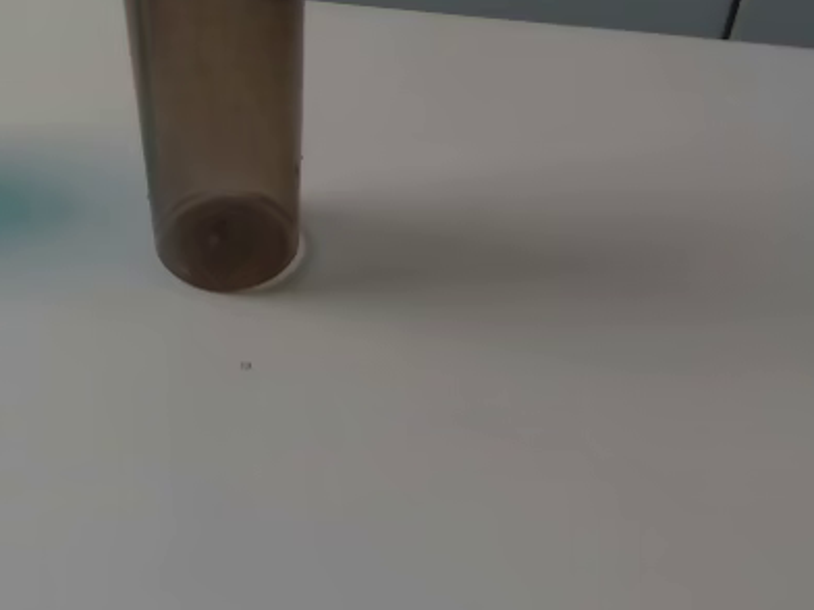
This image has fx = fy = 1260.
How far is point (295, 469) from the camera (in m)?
0.45
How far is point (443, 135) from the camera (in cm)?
57.6
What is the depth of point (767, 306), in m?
0.51
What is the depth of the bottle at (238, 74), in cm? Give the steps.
Real size ≈ 5.9 cm
Edges: (133, 74), (302, 74)
Apparent size = 302 - 133 = 169 px
Depth = focal length × real size / apparent size = 1260 × 5.9 / 169 = 44.0 cm
